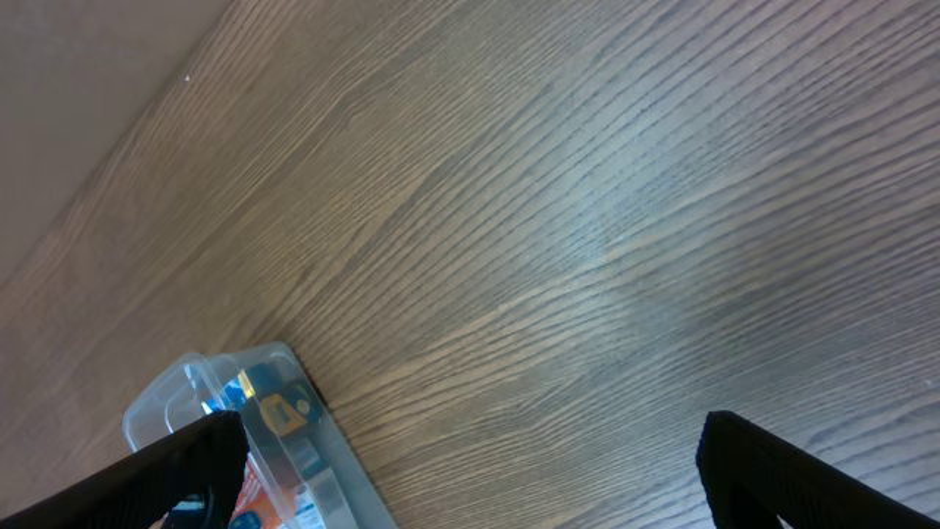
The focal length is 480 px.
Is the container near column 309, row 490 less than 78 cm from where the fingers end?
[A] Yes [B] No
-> [A] Yes
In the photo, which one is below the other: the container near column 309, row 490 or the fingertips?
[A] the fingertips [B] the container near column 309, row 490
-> [B] the container near column 309, row 490
